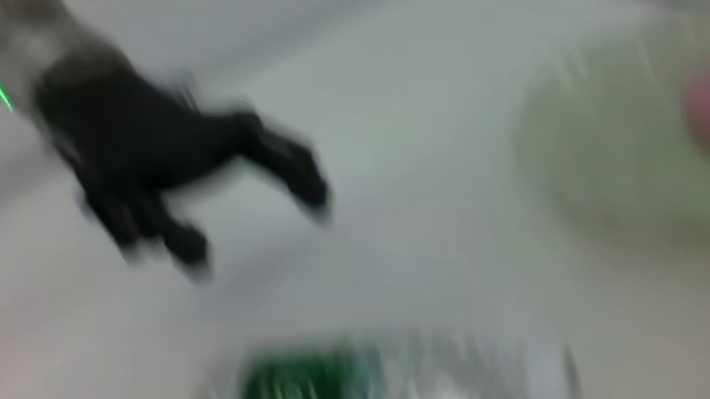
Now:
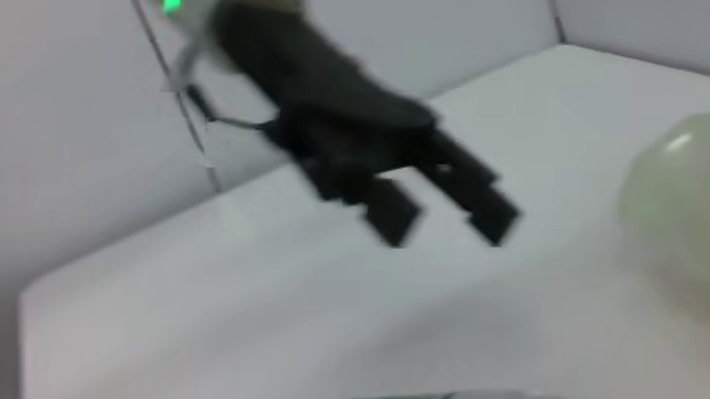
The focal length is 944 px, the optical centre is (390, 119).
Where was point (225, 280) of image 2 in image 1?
hidden
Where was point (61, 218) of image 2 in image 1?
out of view
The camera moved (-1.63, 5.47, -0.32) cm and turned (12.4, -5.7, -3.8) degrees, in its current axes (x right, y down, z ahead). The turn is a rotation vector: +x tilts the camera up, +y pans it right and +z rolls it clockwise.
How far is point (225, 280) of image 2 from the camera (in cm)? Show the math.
In image 1: hidden, so can't triangulate
Depth ≈ 75.2 cm
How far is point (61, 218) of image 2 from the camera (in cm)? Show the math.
In image 1: out of view, so can't triangulate
Depth ≈ 89.7 cm
